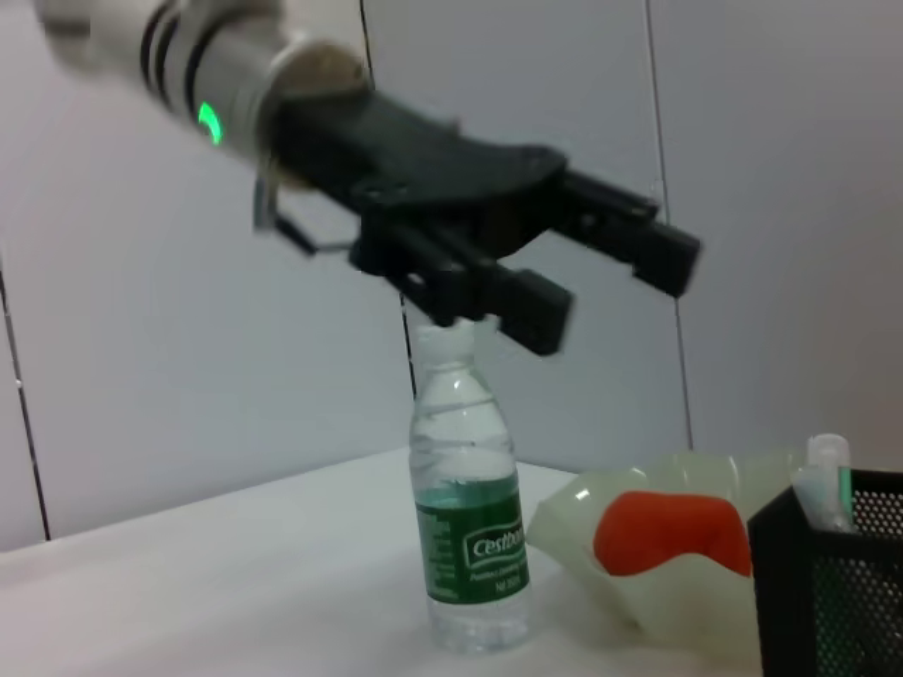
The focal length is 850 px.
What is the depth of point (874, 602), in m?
0.280
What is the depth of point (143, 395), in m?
0.861
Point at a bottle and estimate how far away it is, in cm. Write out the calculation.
Pixel: (462, 450)
Opposite edges: (415, 494), (517, 481)
Size in the image = sqrt((517 - 415)**2 + (494 - 481)**2) = 103 px
Actual size ~ 5.6 cm
Distance from the camera = focal length * actual size / size in the image = 850 * 5.6 / 103 = 46.2 cm
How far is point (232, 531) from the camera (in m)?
0.760
